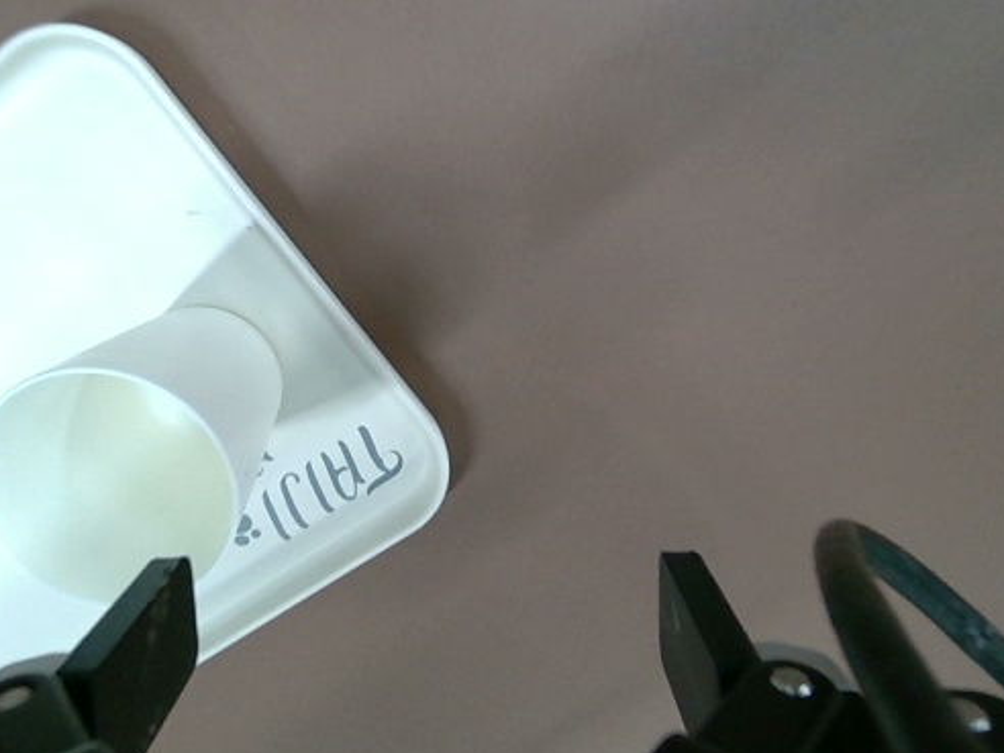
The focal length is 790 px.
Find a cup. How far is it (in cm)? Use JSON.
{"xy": [80, 500], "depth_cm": 24.4}
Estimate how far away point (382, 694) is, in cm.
33.7
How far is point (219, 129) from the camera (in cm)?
27.3
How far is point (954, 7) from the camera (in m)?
0.250
